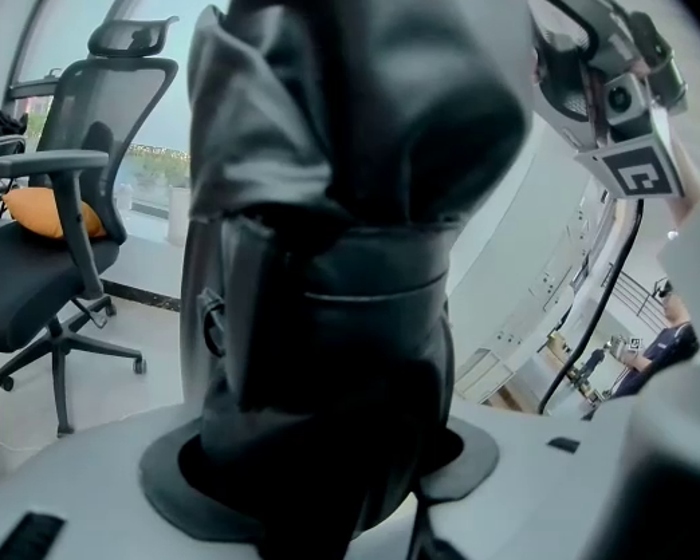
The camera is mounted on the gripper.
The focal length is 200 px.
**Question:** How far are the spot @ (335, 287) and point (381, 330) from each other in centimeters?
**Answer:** About 2.0 centimeters.

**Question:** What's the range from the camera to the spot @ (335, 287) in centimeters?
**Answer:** About 5.7 centimeters.

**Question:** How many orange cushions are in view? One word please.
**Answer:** One

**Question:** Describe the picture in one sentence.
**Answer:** A fisheye view of a bright office-like room with a big shiny black item close up in the middle, a black mesh office chair on the left, and a person plus a device with a black-and-white square marker on the right.

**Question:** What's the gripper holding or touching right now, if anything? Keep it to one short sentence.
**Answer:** A shiny black item with folds and a band around it is right up against the camera, but it's not clear whether the gripper is holding it.

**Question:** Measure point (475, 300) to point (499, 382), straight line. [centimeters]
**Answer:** About 60.5 centimeters.

